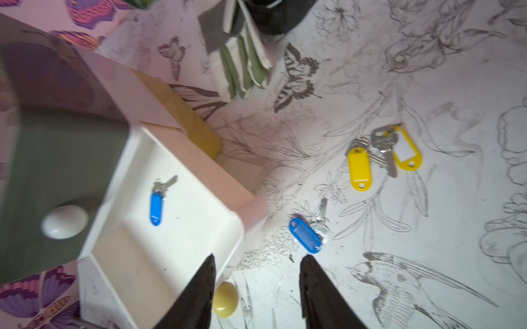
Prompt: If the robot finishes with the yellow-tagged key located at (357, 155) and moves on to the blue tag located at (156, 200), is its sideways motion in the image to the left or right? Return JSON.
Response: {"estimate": "left"}

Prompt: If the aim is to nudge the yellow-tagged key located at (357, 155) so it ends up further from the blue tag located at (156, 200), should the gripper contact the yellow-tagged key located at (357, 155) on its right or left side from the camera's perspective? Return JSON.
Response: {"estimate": "left"}

